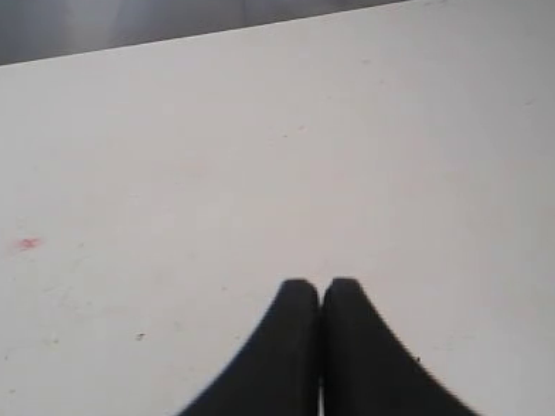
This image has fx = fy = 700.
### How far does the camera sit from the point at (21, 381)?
0.365 m

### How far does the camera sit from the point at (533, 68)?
0.526 m

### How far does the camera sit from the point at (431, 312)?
0.355 m

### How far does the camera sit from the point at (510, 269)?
0.368 m

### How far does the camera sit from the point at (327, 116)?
0.520 m

